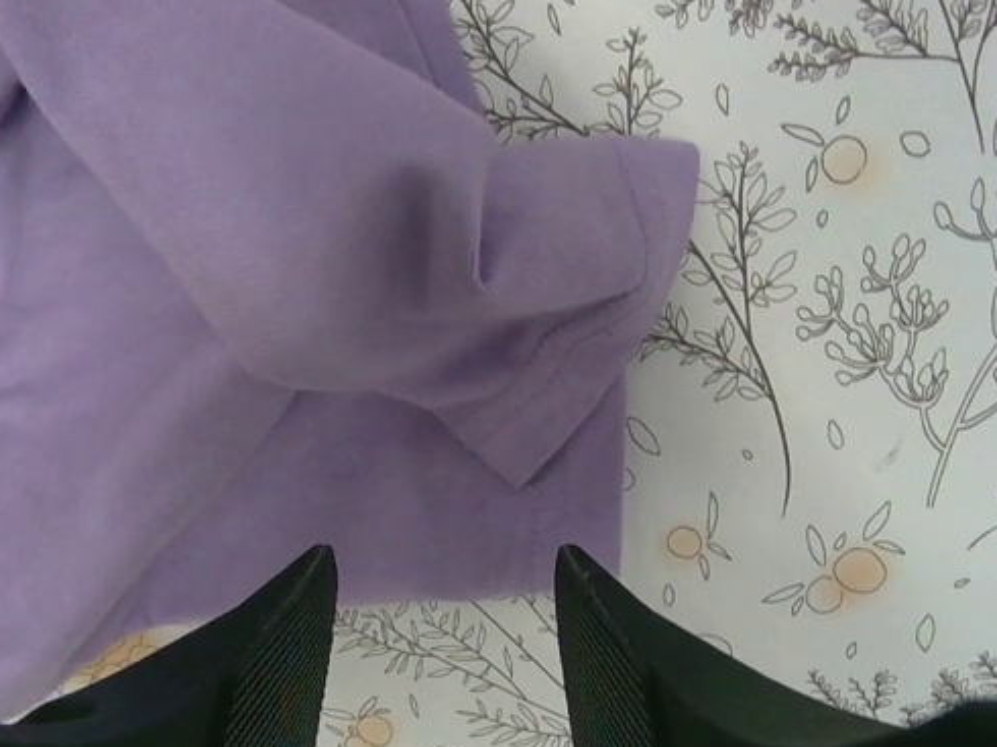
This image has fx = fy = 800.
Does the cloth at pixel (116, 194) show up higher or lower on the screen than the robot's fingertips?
Higher
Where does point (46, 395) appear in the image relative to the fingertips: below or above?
Above
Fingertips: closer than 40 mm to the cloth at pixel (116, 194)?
No
